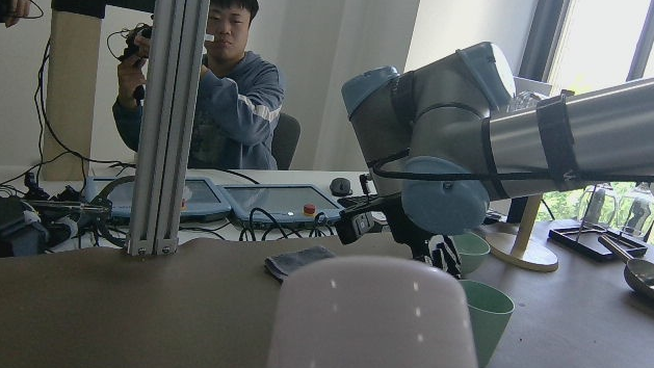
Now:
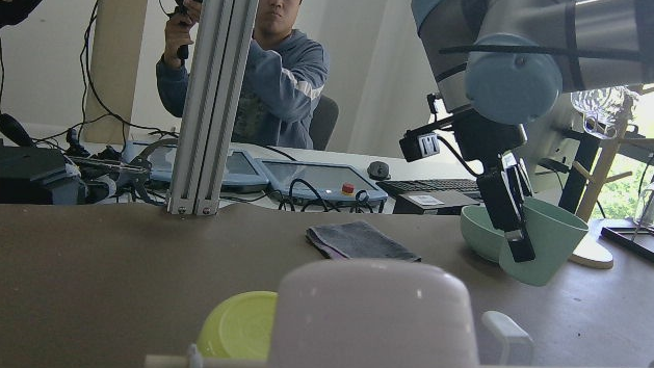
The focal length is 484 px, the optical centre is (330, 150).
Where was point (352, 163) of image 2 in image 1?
[314, 181]
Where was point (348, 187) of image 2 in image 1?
[309, 208]
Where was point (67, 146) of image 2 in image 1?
[25, 189]
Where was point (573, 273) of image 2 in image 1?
[520, 279]
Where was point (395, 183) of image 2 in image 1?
[356, 199]
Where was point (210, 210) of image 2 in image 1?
[170, 248]
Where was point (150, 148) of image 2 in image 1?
[110, 186]
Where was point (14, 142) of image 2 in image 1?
out of view
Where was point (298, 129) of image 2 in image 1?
[260, 150]
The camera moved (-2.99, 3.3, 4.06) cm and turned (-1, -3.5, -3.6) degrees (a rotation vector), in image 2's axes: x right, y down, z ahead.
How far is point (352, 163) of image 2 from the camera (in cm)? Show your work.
In image 1: (314, 181)
Lens distortion: small
Without the rotation = (314, 181) rotated by (1, 3.5, 3.6) degrees = (342, 172)
Disparity in x = 342 - 352 = -10 px
Pixels from centre = 342 - 330 = 12 px
Depth = (focal length * move right - pixels from centre * move ahead) / disparity = (484 * (-2.99) - 12 * 4.06) / (-10) = (-1447.16 - 48.72) / (-10) = -1495.88 / (-10) = 149.6 cm
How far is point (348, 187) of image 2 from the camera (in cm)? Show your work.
In image 1: (309, 208)
Lens distortion: small
Without the rotation = (309, 208) rotated by (1, 3.5, 3.6) degrees = (335, 199)
Disparity in x = 335 - 348 = -13 px
Pixels from centre = 335 - 330 = 5 px
Depth = (focal length * move right - pixels from centre * move ahead) / disparity = (484 * (-2.99) - 5 * 4.06) / (-13) = (-1447.16 - 20.3) / (-13) = -1467.46 / (-13) = 112.9 cm
